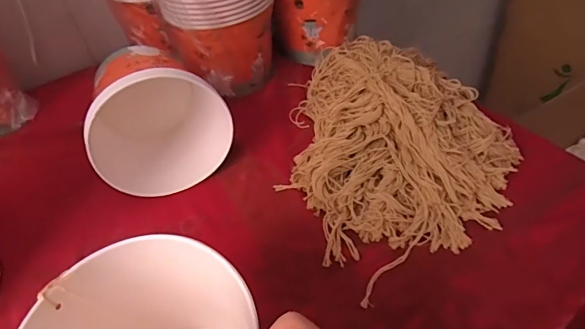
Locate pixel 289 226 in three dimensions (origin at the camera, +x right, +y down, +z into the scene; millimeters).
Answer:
(-4, 72, 490)

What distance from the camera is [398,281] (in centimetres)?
42.3

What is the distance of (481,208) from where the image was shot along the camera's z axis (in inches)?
18.66

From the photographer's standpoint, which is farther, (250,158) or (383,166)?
(250,158)

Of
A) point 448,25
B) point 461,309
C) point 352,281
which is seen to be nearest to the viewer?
point 461,309

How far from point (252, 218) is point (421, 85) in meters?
0.280

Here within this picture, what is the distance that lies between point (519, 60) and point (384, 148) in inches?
52.69

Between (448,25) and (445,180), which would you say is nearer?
(445,180)

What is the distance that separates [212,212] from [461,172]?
30.0 cm

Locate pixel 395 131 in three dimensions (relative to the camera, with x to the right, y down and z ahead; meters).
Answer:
(0.128, -0.041, 0.519)

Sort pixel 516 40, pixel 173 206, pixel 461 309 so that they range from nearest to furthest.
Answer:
pixel 461 309
pixel 173 206
pixel 516 40

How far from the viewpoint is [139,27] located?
2.360 ft

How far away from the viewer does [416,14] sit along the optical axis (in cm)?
196.9

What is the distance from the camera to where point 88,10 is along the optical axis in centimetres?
79.0

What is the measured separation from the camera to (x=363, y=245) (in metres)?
0.462

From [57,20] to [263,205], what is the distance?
55.1 centimetres

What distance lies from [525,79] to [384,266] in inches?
56.90

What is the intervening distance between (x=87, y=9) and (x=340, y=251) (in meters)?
0.671

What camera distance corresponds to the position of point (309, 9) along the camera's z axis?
66.1 cm

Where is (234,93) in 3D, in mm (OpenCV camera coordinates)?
(-94, -115, 680)

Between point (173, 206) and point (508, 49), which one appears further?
point (508, 49)

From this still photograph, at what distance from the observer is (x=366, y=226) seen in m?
0.469

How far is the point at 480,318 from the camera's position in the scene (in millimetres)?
379
